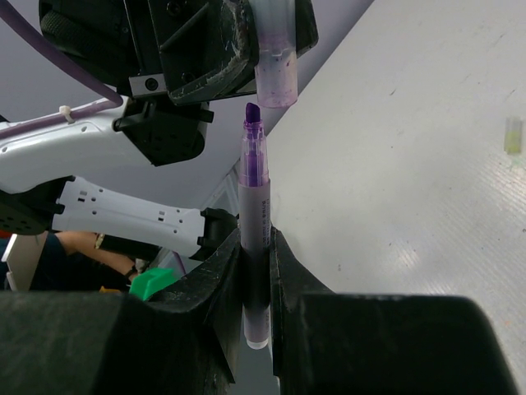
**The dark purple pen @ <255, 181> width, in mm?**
11

